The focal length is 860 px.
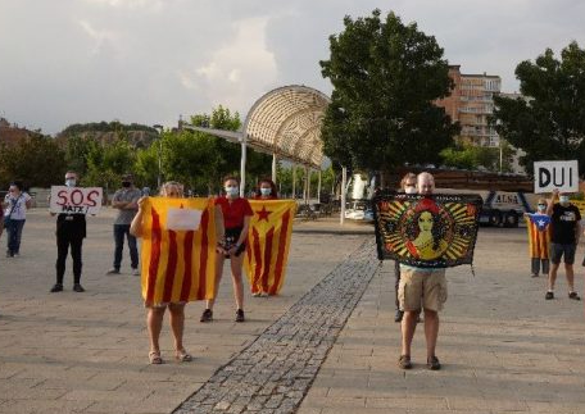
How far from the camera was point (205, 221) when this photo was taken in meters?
7.74

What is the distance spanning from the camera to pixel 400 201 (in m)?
7.41

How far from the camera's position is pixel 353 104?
123 feet

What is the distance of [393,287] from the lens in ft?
45.2

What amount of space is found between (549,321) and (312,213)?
3834 cm

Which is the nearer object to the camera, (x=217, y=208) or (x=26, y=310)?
(x=217, y=208)

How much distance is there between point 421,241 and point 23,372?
338cm

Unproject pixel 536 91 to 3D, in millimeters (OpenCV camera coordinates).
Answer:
(10759, -5097, 37287)

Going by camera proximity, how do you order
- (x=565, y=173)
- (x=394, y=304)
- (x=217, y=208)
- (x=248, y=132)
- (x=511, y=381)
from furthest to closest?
(x=248, y=132), (x=565, y=173), (x=394, y=304), (x=217, y=208), (x=511, y=381)

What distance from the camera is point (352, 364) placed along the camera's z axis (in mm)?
7475

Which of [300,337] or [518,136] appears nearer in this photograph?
[300,337]

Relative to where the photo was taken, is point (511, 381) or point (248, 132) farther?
point (248, 132)

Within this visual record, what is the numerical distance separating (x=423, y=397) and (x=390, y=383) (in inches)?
20.3

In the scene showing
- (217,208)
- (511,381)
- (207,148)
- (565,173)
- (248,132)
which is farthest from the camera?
(207,148)

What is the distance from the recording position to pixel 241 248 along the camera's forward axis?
32.9 ft

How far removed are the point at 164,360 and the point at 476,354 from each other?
2.88 m

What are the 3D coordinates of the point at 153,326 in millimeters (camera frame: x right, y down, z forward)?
(-1173, 1011, 7406)

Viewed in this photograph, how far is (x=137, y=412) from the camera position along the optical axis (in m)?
5.79

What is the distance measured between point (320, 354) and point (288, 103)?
29954mm

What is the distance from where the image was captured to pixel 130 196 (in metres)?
14.1

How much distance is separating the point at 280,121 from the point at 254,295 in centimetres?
2797

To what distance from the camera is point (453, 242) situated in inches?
288

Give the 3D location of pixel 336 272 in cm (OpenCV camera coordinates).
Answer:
(86, 127, 1666)
